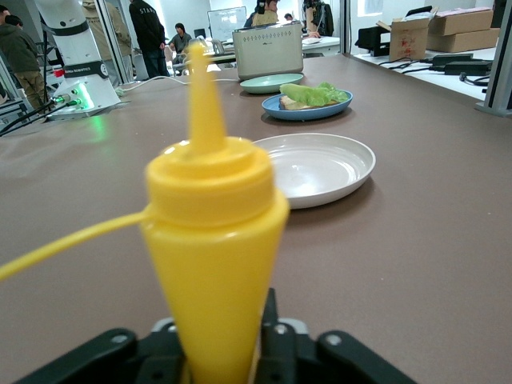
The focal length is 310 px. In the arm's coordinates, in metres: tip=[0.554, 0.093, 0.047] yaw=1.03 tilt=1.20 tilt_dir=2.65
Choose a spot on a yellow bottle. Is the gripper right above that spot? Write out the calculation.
Yellow bottle: at (212, 265)
Going straight down, the gripper lands at: (251, 363)
Offset right in the image ≈ 0.010 m, after correcting for the viewing angle (in raw pixels, the point is left of the landing spot)
Offset up in the image ≈ -0.060 m, after correcting for the viewing angle (in raw pixels, the point is above the landing spot)
Image right, in the arm's axes = (cos(yaw), sin(yaw)) = (cos(1.03), sin(1.03)) = (0.515, 0.857)
Image up, in the arm's axes = (-sin(yaw), cos(yaw)) = (-0.857, 0.515)
Move = offset right * image right + offset up * image up = 0.010 * (0.515, 0.857) + (-0.060) * (-0.857, 0.515) = (0.057, -0.022) m
New position = tip + move = (0.554, 0.093) + (0.057, -0.022) = (0.611, 0.071) m
Length of the move = sqrt(0.057^2 + (-0.022)^2) = 0.061 m
Lined up (within 0.02 m)? 0.061 >= 0.02, so no
